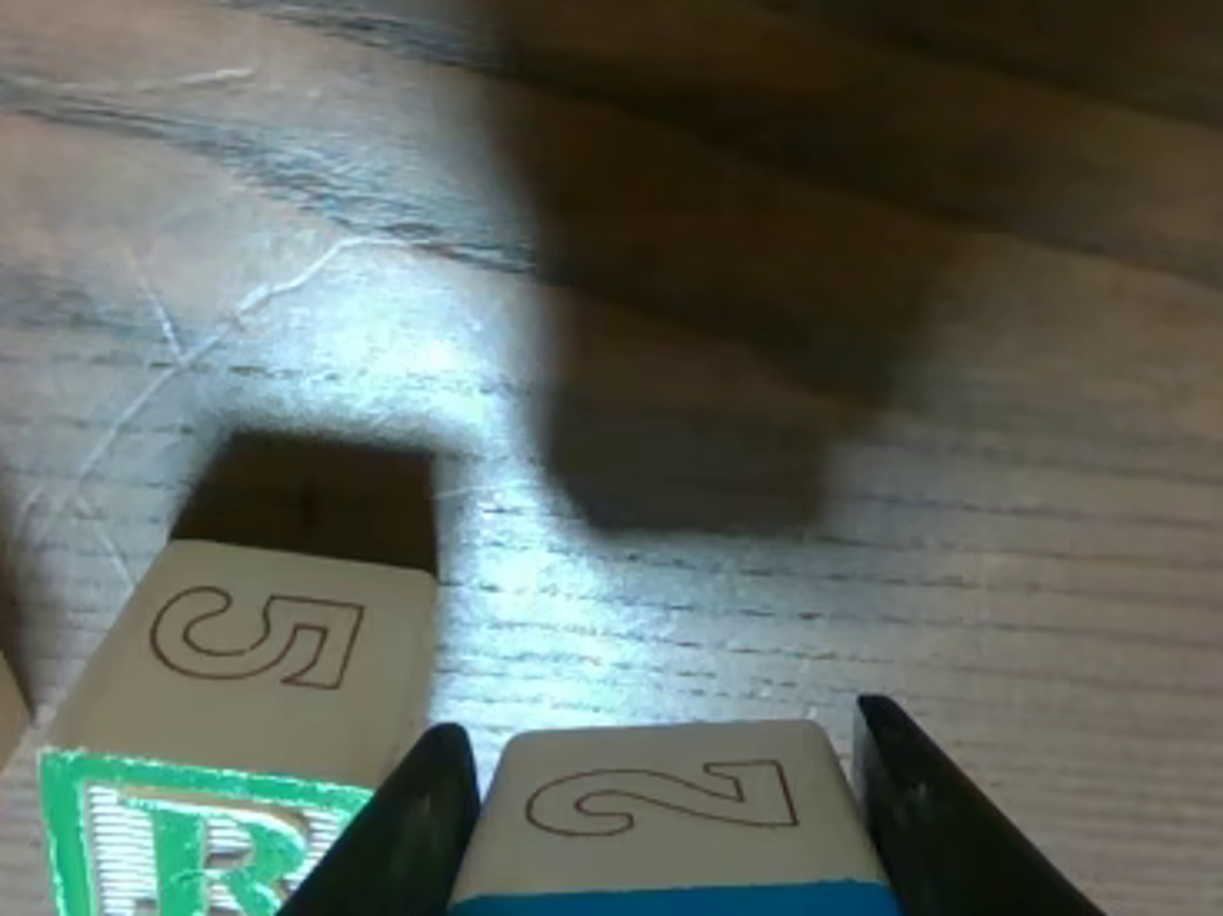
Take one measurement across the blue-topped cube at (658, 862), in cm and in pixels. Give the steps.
Physical span ~ 2.9 cm
Opposite edges: (464, 862), (878, 862)
Apparent span = 878 - 464 = 414 px
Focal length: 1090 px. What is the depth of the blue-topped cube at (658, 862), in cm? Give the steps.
Depth = focal length * physical span / apparent span = 1090 * 2.9 / 414 = 7.6 cm
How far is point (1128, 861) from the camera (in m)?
0.143
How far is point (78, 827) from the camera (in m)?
0.095
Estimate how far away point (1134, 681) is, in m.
0.128
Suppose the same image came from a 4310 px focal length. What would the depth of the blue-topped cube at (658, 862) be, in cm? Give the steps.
Depth = focal length * physical span / apparent span = 4310 * 2.9 / 414 = 30.2 cm
